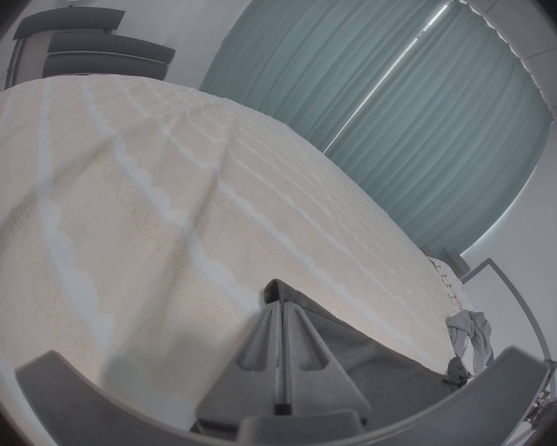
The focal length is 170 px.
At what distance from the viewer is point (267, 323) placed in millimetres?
72

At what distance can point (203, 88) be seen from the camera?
144.1 centimetres

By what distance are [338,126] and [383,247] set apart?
3.914ft

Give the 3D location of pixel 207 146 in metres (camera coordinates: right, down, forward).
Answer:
(-0.099, -0.107, 0.209)

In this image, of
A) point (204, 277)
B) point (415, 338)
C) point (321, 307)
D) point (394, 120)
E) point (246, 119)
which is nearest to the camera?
point (204, 277)

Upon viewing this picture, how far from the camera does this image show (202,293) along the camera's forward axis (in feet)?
0.294

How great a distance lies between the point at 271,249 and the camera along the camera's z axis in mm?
149

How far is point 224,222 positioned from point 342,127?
141.1 cm

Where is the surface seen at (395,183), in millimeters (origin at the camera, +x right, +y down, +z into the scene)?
(979, -326, 1182)

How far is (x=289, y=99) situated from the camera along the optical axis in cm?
122.3

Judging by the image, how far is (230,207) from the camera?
15.5 cm

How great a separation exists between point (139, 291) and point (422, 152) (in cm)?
164.9

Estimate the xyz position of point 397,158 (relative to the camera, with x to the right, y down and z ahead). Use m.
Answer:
(0.961, -0.519, 1.102)

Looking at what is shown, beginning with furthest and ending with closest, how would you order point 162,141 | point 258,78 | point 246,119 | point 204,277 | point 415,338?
point 258,78, point 246,119, point 415,338, point 162,141, point 204,277

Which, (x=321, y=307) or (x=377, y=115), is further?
(x=377, y=115)

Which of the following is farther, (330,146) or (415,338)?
(330,146)

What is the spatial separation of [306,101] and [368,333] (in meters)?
1.547

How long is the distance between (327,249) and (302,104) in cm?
145.0

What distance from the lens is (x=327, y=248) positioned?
8.15 inches

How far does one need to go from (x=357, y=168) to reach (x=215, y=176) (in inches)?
54.05

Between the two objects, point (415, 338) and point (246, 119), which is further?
point (246, 119)

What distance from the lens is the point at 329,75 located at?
1025 millimetres

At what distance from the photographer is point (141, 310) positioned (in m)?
0.062
